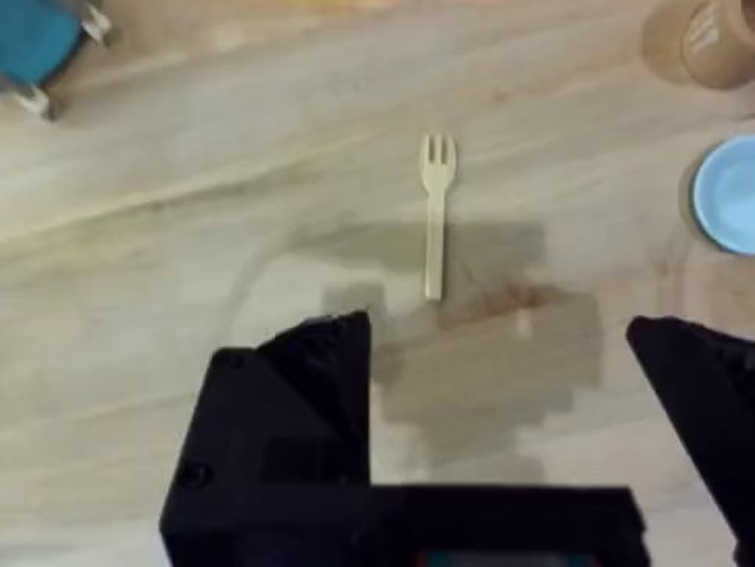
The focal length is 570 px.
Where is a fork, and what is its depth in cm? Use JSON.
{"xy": [436, 144], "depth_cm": 39.9}
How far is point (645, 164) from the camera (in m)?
0.394
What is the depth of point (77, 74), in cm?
41.3
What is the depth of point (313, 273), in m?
0.404
